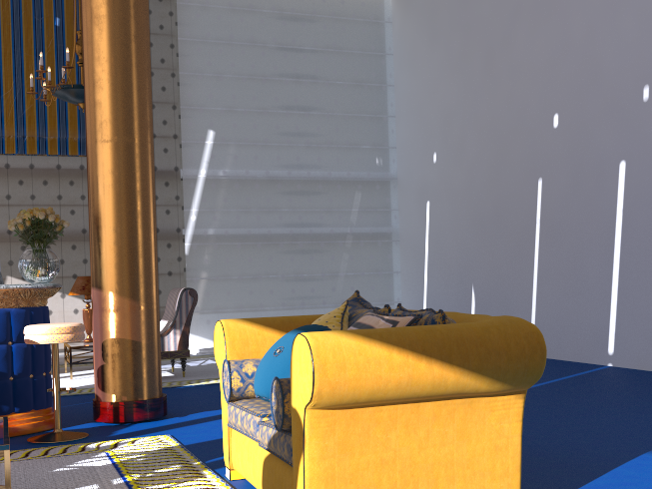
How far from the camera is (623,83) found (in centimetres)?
899

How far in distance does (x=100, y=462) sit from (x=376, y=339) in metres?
2.59

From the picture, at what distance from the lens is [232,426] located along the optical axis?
4.41 m

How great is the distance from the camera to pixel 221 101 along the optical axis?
13.4 m

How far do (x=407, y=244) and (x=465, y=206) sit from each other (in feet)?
6.47

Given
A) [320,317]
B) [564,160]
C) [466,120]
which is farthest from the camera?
[466,120]

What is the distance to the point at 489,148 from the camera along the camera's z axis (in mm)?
11540

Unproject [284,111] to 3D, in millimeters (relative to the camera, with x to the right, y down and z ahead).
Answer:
(-633, -2031, 13688)

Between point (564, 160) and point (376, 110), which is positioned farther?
point (376, 110)

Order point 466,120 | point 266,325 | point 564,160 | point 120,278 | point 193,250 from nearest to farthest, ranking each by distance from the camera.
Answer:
point 266,325 → point 120,278 → point 564,160 → point 466,120 → point 193,250

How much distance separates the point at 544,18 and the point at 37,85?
22.5ft

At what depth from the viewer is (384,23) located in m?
14.3

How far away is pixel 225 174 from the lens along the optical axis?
525 inches

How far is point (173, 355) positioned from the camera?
9532mm

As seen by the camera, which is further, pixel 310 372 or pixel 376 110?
pixel 376 110

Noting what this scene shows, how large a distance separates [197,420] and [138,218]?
158 centimetres

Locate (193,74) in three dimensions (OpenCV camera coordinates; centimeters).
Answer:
(-194, -249, 1325)

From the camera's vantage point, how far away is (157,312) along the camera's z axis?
6.88 metres

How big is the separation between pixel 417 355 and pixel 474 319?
575 mm

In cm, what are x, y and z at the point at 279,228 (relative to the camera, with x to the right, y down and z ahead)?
(-71, -25, 1357)

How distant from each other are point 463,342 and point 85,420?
4409 mm

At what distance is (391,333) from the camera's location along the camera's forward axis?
3.32 metres

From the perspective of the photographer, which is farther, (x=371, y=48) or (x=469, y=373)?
(x=371, y=48)
